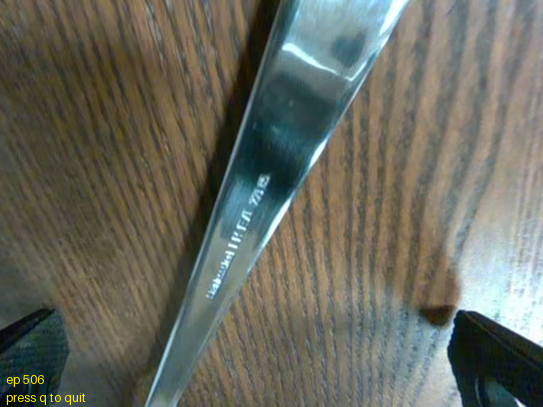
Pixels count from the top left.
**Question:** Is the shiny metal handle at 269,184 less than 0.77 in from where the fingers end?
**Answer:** no

